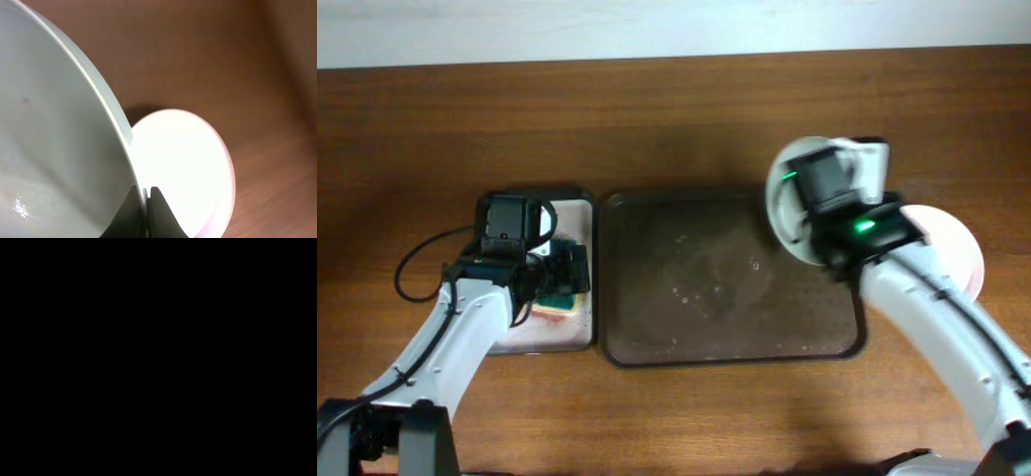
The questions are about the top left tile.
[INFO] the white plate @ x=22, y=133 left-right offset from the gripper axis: 68 mm left
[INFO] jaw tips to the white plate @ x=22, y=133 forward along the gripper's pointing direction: 32 mm
